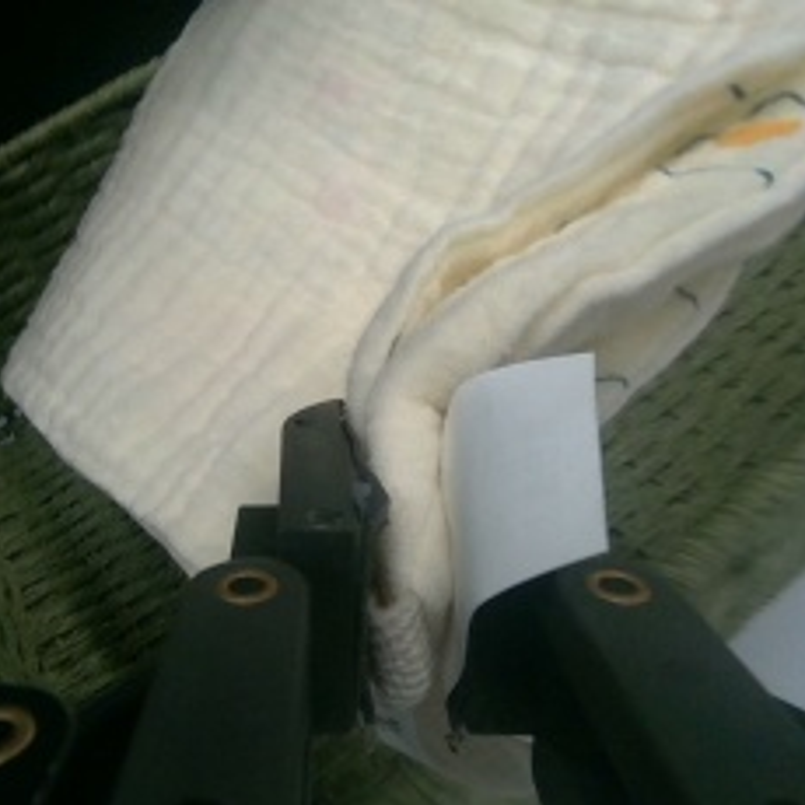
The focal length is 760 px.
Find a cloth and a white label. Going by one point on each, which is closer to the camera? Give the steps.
Cloth: pixel (313, 225), depth ~ 15.2 cm
White label: pixel (523, 474), depth ~ 8.1 cm
Comparison: 8.1 < 15.2
Closer: white label
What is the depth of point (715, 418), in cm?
26.3
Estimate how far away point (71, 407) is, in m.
0.161
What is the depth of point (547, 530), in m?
0.078
